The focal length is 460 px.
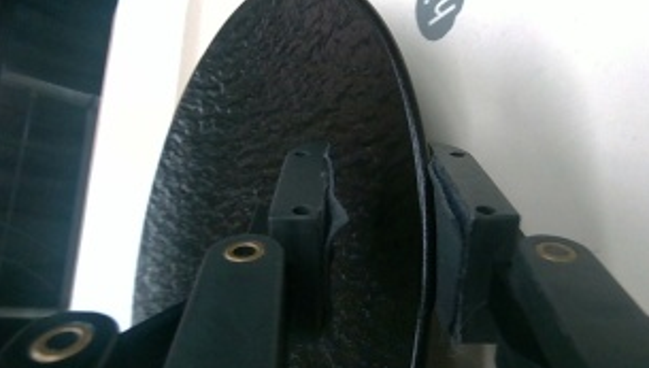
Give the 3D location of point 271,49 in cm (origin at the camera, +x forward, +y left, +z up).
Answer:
(18.6, 2.1, 5.3)

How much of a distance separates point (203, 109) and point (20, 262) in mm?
1510

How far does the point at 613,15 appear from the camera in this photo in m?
0.103

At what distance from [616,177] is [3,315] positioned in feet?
5.410

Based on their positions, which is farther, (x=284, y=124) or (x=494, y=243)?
(x=284, y=124)

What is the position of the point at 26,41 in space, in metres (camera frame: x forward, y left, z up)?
(1.529, 0.959, 0.460)

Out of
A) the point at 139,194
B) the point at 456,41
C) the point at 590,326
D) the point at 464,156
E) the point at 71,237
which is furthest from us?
the point at 71,237

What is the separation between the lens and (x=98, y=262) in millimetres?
399

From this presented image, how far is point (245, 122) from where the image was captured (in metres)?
0.196

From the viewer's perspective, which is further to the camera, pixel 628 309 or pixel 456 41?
pixel 456 41

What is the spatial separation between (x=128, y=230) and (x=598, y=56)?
1.079 ft

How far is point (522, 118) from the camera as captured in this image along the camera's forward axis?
0.382ft

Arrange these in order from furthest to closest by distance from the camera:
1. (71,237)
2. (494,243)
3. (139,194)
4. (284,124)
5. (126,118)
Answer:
(71,237)
(126,118)
(139,194)
(284,124)
(494,243)

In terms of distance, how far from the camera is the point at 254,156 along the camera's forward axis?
0.189 metres

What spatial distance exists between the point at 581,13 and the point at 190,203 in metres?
0.176

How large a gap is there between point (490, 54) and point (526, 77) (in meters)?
0.015

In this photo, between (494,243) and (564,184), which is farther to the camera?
(564,184)

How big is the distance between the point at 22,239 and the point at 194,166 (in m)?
1.516

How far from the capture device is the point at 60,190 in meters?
1.566

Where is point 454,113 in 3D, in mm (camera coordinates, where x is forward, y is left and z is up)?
(133, -38, 20)

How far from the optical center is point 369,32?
12.9 centimetres

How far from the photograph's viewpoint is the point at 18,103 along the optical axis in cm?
151.7

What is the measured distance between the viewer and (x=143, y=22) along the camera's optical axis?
0.429 m
